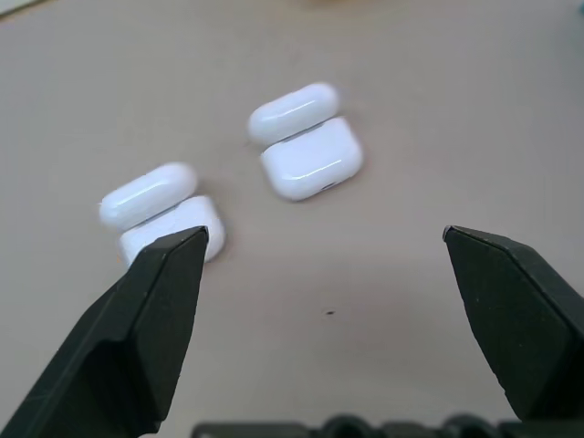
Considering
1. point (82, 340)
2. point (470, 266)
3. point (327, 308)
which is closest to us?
point (82, 340)

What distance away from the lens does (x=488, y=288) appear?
0.080 meters

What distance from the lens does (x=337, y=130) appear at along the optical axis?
0.612 ft

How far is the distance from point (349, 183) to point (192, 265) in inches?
4.81

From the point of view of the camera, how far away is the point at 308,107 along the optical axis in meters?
0.183

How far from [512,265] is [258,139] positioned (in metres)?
0.139

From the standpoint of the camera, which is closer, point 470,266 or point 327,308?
point 470,266

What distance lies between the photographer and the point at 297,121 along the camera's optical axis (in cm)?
18.3

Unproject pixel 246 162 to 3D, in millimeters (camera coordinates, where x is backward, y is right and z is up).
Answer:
(-203, -25, 32)

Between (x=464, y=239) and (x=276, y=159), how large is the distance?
11.3 centimetres

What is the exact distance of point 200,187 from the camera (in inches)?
7.85

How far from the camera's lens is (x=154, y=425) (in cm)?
6.7

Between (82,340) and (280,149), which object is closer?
(82,340)

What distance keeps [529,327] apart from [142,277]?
0.074 meters

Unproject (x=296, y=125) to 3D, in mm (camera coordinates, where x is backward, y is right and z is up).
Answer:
(-184, 3, 48)

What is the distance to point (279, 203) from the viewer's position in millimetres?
193

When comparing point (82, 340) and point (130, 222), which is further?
point (130, 222)

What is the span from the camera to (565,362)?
6.0cm

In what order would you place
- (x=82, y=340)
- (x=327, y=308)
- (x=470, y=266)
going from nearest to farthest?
(x=82, y=340)
(x=470, y=266)
(x=327, y=308)

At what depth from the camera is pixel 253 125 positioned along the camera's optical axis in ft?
0.607

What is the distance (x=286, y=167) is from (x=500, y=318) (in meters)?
0.126

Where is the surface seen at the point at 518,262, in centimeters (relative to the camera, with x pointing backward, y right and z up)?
(-7.3, 4.7, -0.9)

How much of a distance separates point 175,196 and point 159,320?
119 millimetres
